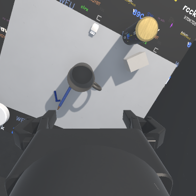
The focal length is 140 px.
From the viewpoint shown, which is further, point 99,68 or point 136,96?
point 136,96

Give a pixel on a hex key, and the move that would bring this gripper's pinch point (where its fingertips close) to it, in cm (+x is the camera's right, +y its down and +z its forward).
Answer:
[56, 97], offset (-13.8, -2.3, 32.0)

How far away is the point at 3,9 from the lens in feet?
1.311

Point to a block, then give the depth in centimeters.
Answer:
(136,61), 42.7 centimeters

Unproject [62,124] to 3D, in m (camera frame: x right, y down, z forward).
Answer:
(-0.135, 0.103, 0.524)

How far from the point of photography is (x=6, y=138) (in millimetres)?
1198

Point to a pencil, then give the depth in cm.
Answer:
(64, 97), 48.3 cm

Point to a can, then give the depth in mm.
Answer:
(141, 31), 322 mm

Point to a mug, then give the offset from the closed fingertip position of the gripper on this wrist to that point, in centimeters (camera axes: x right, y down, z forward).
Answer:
(82,78), offset (-4.4, -8.8, 31.0)

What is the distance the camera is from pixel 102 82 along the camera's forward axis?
0.487m

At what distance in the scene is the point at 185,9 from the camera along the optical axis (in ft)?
1.445

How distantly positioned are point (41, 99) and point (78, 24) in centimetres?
28.2

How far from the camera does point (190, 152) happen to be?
577 millimetres

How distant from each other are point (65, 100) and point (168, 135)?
55.6cm

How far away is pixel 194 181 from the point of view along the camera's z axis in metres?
0.518

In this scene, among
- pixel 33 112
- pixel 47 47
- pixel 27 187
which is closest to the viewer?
pixel 27 187

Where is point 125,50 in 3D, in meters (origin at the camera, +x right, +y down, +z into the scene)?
(0.090, -0.156, 0.461)

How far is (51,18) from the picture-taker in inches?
16.37

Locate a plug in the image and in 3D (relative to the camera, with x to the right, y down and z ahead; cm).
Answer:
(94, 28), at (-1.2, -21.3, 42.6)

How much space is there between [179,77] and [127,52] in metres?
0.525

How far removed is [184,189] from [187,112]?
327 mm

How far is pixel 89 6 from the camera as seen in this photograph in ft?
1.365
